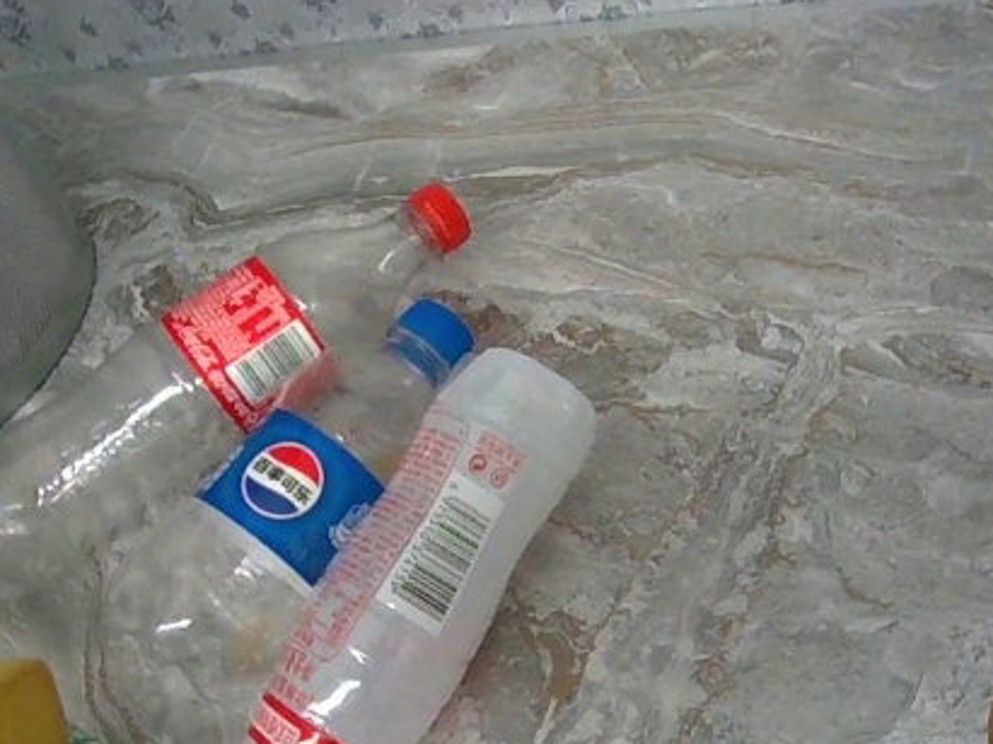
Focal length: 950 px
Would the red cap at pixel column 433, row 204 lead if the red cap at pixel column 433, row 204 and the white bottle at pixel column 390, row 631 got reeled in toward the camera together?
no
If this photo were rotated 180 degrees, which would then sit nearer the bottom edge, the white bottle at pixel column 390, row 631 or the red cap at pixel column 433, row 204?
the red cap
